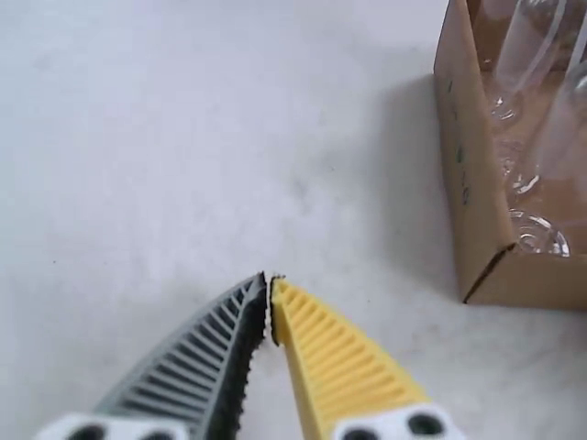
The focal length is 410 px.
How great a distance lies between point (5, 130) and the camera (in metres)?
0.271

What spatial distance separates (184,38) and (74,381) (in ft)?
0.797

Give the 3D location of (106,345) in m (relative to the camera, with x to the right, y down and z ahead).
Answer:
(-0.083, 0.055, 0.184)

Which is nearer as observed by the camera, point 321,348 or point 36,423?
point 321,348

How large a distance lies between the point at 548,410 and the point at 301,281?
10.7cm

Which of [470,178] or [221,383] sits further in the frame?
[470,178]

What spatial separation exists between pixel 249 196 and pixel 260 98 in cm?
7.7

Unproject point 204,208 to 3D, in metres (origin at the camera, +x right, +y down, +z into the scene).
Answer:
(-0.048, -0.007, 0.220)

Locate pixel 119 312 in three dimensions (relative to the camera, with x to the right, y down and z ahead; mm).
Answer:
(-81, 42, 192)

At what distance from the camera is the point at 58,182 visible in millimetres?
240

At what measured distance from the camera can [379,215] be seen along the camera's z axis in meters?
0.206

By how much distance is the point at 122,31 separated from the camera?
32.2cm

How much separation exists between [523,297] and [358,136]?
0.395ft

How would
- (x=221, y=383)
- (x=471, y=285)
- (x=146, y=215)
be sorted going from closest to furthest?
(x=221, y=383) < (x=471, y=285) < (x=146, y=215)

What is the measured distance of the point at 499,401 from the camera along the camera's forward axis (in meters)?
0.157

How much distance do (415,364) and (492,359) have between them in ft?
0.099

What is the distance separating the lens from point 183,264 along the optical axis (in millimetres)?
203

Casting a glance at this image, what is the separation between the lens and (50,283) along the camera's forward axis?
204mm

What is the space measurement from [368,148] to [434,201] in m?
0.048

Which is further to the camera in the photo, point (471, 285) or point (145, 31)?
point (145, 31)

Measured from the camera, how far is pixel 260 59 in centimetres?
28.6

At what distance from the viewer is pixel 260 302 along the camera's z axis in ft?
0.419

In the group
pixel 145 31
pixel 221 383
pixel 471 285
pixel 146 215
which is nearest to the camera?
pixel 221 383
